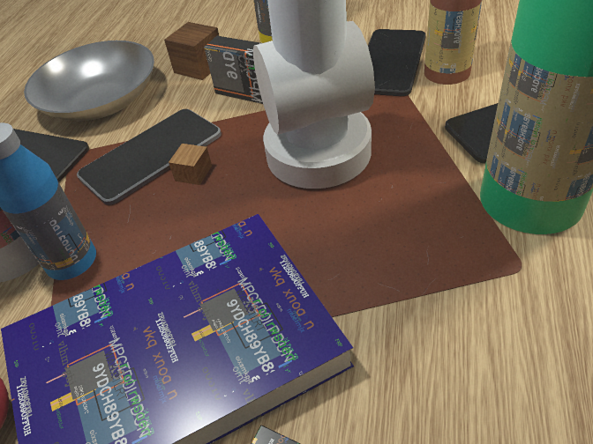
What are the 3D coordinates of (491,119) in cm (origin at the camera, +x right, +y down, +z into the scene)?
(20.4, -10.8, 57.9)

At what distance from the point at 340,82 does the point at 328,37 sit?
4.3cm

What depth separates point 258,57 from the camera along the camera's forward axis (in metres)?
0.487

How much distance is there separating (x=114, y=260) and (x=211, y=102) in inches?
10.15

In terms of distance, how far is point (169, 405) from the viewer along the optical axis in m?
0.368

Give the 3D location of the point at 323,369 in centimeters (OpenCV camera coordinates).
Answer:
(1.9, 10.6, 39.0)

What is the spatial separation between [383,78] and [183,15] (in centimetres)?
37.6

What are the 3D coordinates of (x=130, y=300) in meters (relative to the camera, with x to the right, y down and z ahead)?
(-0.135, 0.064, 0.433)

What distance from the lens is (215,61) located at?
0.642 m

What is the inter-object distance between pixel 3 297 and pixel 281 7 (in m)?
0.357

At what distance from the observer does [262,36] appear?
69.8cm

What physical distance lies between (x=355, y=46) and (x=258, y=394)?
0.985 ft

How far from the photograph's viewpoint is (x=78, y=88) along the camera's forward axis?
0.717 metres

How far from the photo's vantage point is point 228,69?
0.641 m

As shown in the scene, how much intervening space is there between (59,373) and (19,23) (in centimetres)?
73.4

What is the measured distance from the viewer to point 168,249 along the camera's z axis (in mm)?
506

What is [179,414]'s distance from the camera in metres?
0.363

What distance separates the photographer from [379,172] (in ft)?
1.809
